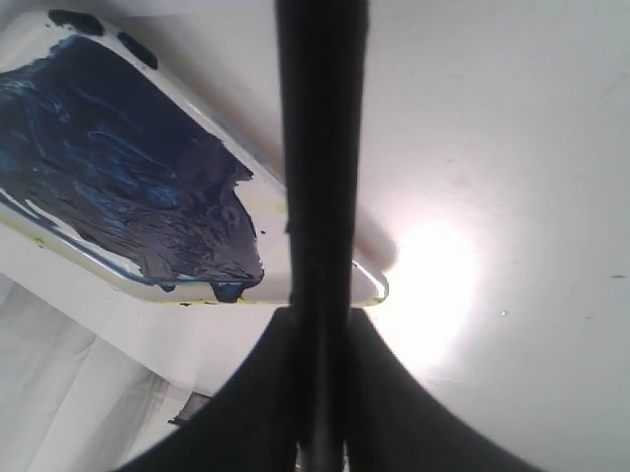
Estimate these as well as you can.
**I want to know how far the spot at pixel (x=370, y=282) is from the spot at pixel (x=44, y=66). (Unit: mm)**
161

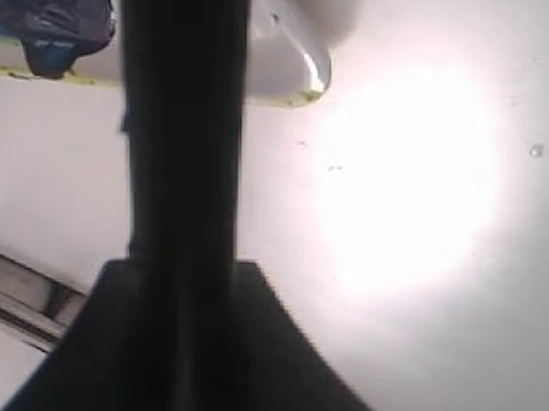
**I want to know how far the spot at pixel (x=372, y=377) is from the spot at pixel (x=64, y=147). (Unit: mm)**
249

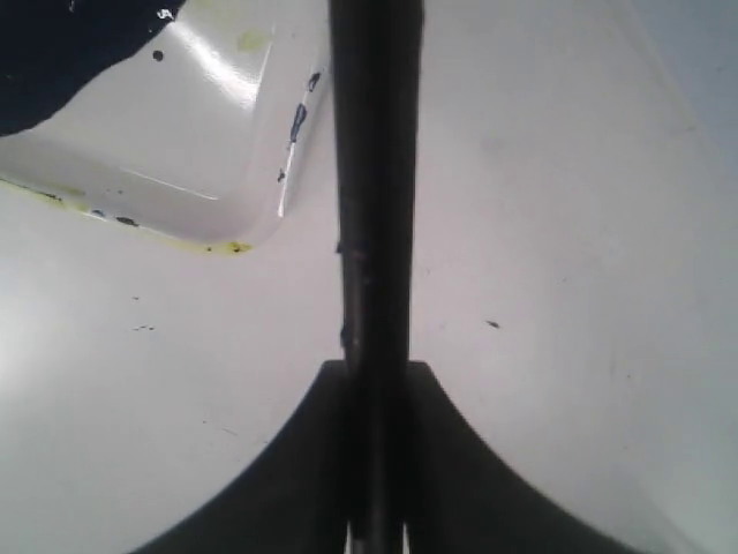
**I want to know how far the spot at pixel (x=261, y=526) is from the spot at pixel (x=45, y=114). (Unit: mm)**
184

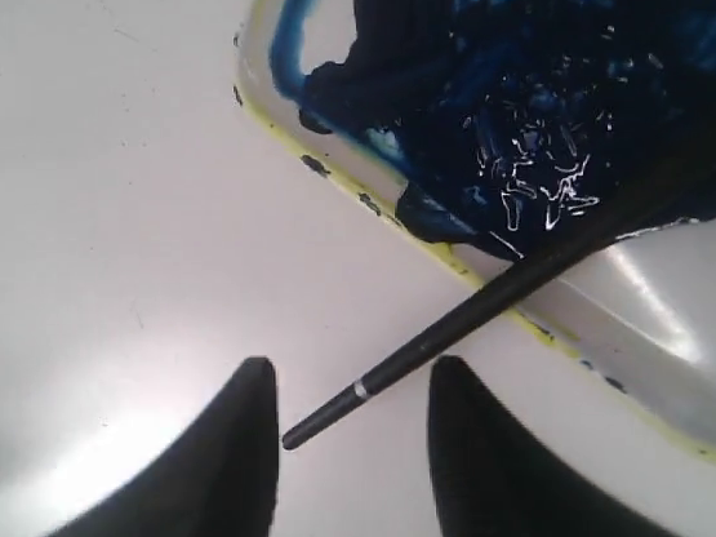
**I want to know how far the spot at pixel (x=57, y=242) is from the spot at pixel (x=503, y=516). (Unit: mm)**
434

